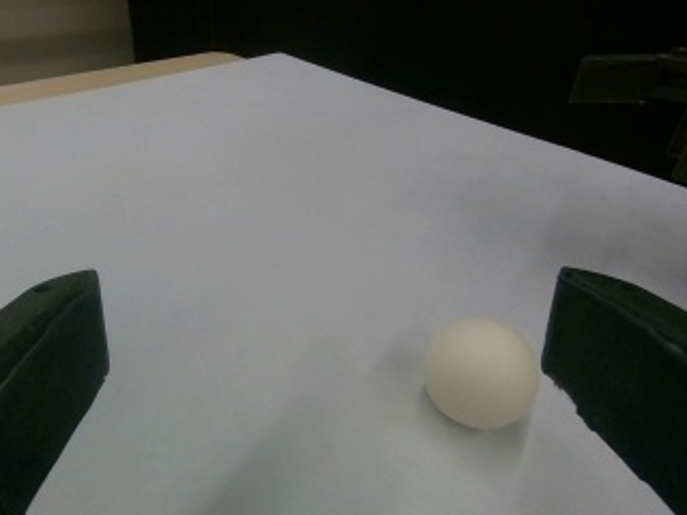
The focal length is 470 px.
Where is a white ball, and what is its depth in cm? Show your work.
Pixel: (479, 359)
Endpoints: (481, 318), (481, 428)
Span in pixels = 428 - 318 = 110 px
Real span ≈ 4.0 cm
Depth = focal length * real span / span in pixels = 470 * 4.0 / 110 = 17.1 cm
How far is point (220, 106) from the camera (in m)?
0.412
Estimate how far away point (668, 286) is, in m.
0.276
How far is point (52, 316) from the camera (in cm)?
6.9
